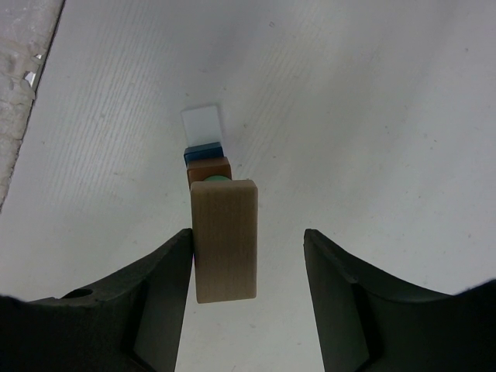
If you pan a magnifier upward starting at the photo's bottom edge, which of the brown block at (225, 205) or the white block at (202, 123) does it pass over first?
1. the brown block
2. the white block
1.
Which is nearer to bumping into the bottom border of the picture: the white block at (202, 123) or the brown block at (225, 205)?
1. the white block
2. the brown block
2.
